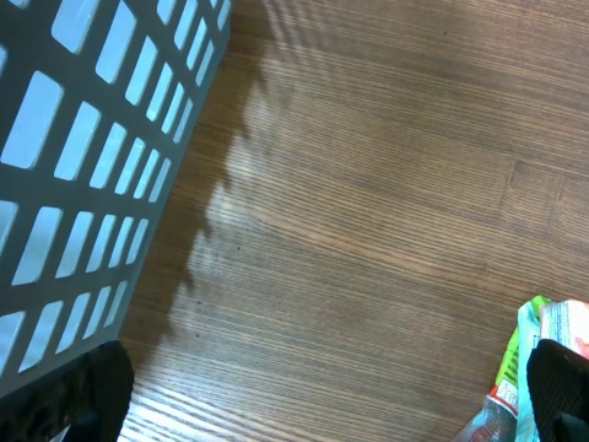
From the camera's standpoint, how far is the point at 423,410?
25.9 centimetres

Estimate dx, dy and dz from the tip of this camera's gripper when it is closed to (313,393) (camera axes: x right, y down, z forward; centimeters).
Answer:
(0.5, 8.2, 17.2)

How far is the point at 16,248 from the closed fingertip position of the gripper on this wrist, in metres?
0.123

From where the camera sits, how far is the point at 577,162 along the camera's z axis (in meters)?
0.263

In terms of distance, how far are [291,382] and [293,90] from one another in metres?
0.202

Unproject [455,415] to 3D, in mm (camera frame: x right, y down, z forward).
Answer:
(108, 131, 257)

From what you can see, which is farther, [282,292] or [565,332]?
[282,292]

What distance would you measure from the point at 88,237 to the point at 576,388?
198 mm

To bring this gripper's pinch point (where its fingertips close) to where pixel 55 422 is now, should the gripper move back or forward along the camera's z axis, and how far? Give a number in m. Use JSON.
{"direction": "back", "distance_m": 0.020}

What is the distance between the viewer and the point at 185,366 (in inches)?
10.86

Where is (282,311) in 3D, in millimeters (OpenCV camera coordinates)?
(-7, 61, 273)

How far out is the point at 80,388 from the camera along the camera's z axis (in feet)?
0.265

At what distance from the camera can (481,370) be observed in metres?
0.257

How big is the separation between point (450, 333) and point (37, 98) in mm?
254

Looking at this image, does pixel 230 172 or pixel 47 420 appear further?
pixel 230 172

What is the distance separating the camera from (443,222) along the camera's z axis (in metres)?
0.268

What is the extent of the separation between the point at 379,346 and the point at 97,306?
0.175 m

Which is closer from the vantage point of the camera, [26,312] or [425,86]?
[26,312]

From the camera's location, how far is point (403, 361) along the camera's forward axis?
26.3cm

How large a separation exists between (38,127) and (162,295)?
16.4cm

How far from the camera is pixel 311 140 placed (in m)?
0.281

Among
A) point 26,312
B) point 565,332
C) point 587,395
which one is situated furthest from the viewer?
point 565,332

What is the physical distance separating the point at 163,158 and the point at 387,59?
168mm

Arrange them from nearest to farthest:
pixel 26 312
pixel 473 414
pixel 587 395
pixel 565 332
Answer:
pixel 587 395
pixel 26 312
pixel 565 332
pixel 473 414

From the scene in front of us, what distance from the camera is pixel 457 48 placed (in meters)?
0.277

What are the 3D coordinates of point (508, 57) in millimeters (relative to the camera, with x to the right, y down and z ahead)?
(155, -119, 274)

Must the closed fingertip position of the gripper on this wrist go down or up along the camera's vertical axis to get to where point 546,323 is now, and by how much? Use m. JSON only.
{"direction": "down", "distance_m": 0.023}
